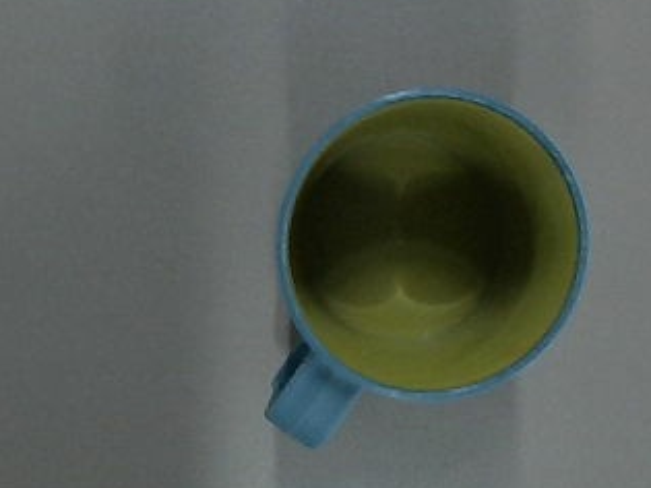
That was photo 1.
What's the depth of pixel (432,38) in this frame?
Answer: About 0.35m
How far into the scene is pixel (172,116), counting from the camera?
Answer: About 0.35m
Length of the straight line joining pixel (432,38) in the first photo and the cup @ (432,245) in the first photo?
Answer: About 0.08m
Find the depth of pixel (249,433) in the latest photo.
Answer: About 0.35m
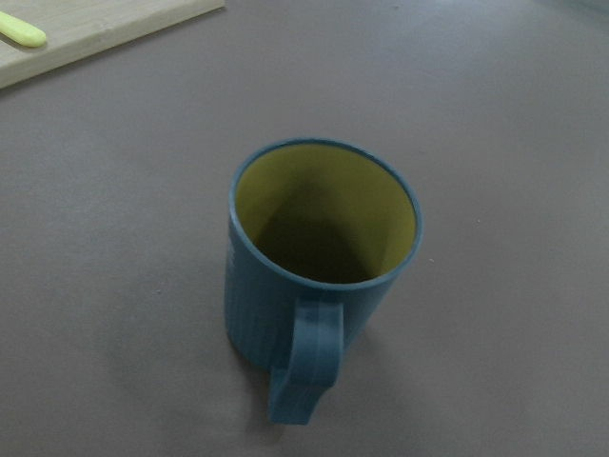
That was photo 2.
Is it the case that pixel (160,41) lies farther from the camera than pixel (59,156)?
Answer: Yes
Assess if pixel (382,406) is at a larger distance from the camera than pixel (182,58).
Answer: No
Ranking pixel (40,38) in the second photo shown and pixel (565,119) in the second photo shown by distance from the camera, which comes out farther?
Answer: Pixel (565,119) in the second photo shown
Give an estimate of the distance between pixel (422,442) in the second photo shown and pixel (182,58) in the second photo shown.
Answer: About 0.35m
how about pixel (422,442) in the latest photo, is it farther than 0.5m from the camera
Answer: No
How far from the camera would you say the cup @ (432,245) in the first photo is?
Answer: About 0.35m
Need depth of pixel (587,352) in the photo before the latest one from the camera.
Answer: About 0.35m
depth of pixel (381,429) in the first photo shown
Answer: About 0.35m
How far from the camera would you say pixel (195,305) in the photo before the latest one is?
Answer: About 0.35m
